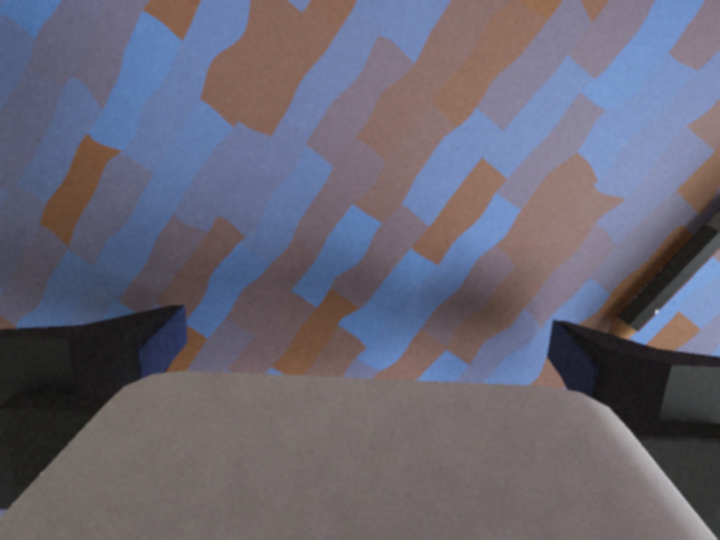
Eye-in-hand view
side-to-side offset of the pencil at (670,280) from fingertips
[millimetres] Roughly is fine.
right by 87
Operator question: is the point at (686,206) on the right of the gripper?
yes
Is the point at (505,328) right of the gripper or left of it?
right
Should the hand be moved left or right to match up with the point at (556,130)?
right
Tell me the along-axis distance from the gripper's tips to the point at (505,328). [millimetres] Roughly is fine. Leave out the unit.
8
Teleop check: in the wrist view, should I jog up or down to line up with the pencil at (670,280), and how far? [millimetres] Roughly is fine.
up by 16
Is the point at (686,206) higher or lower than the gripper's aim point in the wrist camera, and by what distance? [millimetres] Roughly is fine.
up by 37
